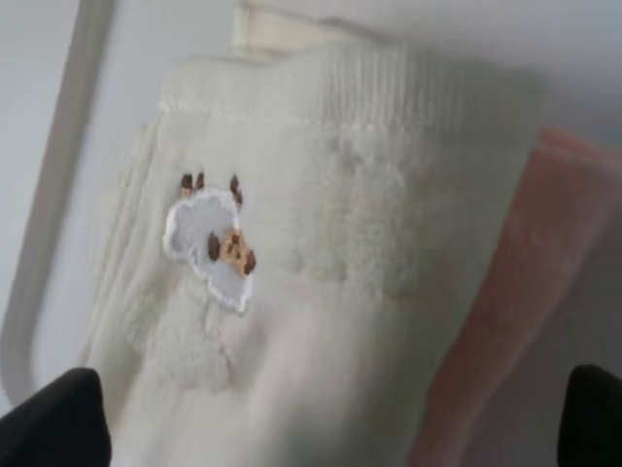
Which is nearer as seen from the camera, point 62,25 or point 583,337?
point 583,337

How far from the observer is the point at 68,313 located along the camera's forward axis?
11.82 inches

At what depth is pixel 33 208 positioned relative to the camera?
12.31 inches

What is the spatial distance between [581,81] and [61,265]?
0.249 meters

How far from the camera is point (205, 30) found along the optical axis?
9.93 inches

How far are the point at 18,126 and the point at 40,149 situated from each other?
0.071ft

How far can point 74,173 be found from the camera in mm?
297

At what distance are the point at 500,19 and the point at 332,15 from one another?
63 millimetres

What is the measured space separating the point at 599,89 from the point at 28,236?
0.904 feet

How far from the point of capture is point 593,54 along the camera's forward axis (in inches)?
7.10

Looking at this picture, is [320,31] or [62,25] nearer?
[320,31]

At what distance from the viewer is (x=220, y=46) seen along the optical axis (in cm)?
24.8

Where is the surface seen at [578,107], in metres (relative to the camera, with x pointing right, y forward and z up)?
(0.081, 0.183, 0.039)

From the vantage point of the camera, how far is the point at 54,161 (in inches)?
11.98

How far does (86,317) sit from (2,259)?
7.1cm

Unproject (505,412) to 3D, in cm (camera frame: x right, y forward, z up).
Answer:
(6.4, 19.8, -5.8)

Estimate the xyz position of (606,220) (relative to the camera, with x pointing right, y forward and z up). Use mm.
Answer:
(89, 182, 5)

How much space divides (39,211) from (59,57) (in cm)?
7.9

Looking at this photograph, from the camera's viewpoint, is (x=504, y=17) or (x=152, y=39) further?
(x=152, y=39)

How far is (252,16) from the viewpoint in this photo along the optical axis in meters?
0.237

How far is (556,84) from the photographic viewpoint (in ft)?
0.605
